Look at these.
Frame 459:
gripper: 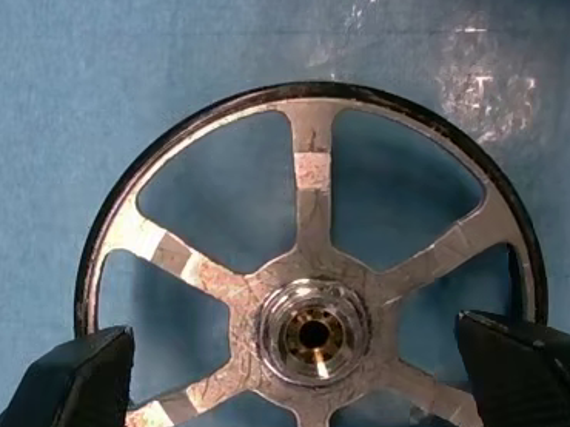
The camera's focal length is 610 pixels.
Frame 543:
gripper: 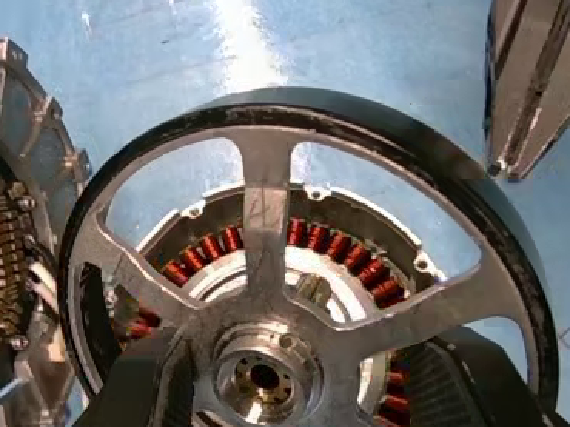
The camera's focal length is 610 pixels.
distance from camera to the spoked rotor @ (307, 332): 3.8 inches
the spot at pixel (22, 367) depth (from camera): 5.1 inches
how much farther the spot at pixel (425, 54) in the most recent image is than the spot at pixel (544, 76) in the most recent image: 3.7 inches
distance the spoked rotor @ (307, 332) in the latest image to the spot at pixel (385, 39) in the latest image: 6.4 inches
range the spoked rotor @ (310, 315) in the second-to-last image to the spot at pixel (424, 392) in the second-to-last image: 1.0 inches
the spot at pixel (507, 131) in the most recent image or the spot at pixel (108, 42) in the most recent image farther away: the spot at pixel (108, 42) in the most recent image
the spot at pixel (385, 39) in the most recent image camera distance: 9.1 inches
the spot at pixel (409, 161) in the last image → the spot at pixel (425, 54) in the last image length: 6.1 inches
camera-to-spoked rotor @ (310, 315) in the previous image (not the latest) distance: 4.0 inches
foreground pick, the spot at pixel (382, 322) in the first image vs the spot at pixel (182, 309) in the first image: the spot at pixel (382, 322) in the first image
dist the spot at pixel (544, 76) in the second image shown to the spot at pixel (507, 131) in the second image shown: 0.5 inches
